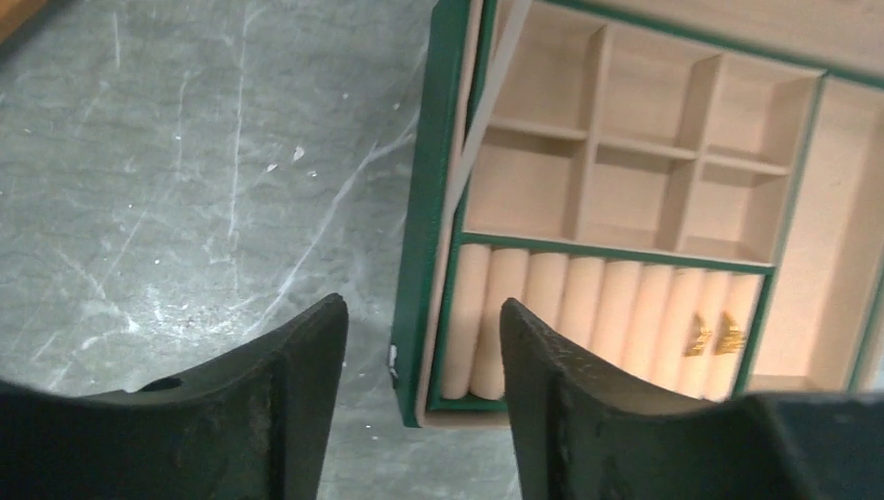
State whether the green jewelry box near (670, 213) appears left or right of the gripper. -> Right.
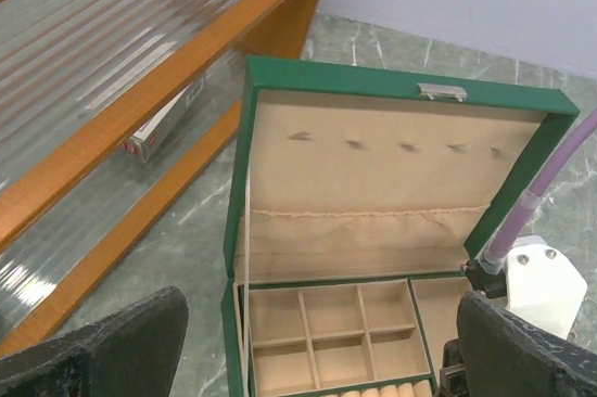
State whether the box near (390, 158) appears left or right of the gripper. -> Right.
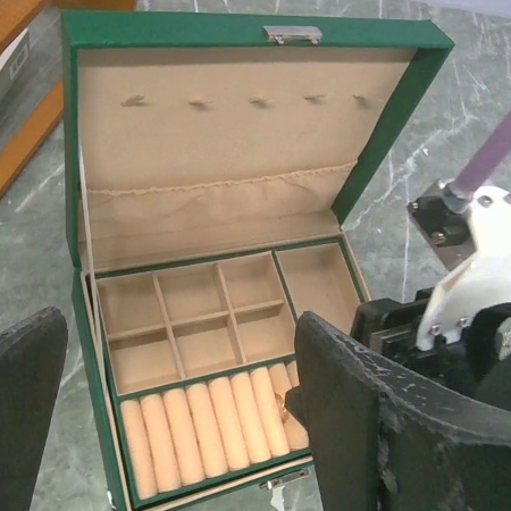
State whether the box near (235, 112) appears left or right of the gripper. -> Right.
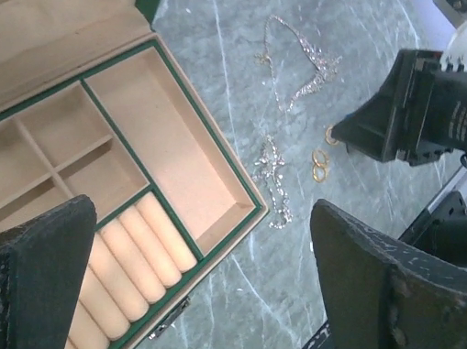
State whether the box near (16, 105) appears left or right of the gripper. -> Left.
